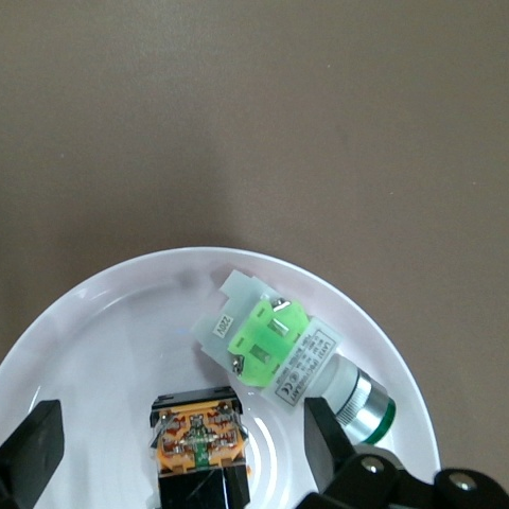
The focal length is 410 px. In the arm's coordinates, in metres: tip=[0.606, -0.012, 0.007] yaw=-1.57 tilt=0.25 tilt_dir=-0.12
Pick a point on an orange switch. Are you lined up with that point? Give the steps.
Orange switch: at (198, 437)
Spot straight below the gripper: (183, 405)
Error right in the image ≈ 0.006 m
Error up in the image ≈ -0.008 m
Image right, in the arm's axes = (cos(yaw), sin(yaw)) = (cos(-1.57), sin(-1.57)) = (0.001, -1.000)
Image up, in the arm's axes = (-sin(yaw), cos(yaw)) = (1.000, 0.001)
Move = error right * image right + error up * image up = 0.006 * (0.001, -1.000) + (-0.008) * (1.000, 0.001) = (-0.008, -0.006) m
New position = tip + move = (0.606, -0.012) + (-0.008, -0.006) = (0.598, -0.018) m
Length of the move = sqrt((-0.008)^2 + (-0.006)^2) = 0.010 m
Lined up (within 0.02 m)? 0.010 < 0.02, so yes
